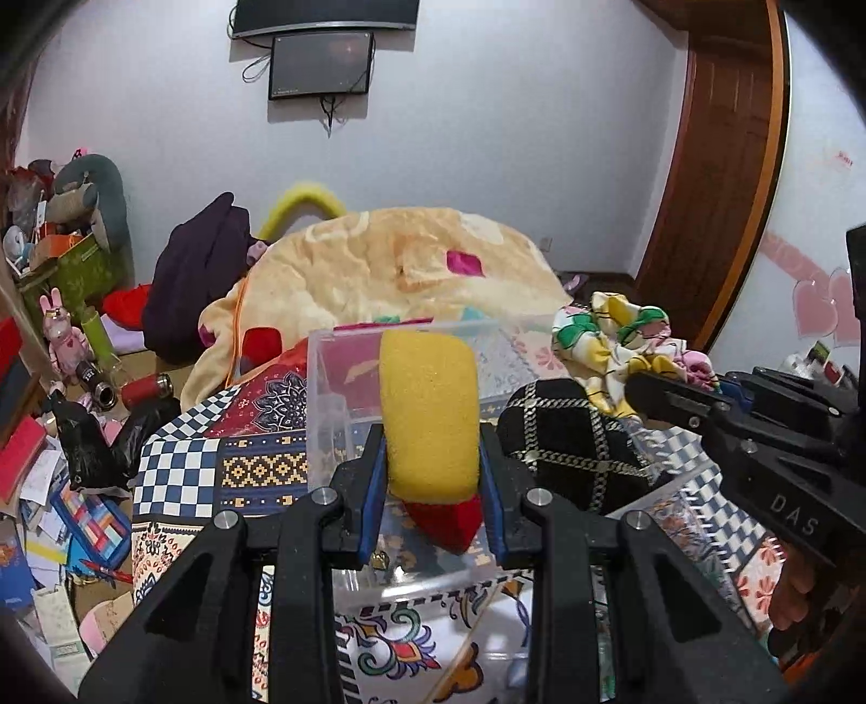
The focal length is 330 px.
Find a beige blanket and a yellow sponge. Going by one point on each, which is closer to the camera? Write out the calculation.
Beige blanket: pixel (399, 265), depth ~ 67.6 cm
Yellow sponge: pixel (428, 411), depth ~ 11.0 cm
Comparison: 11.0 < 67.6
Closer: yellow sponge
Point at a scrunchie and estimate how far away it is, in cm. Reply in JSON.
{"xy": [617, 340], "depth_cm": 13.9}
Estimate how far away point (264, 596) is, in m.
0.121
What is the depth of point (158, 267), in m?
0.581
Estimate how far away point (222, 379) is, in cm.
43.5
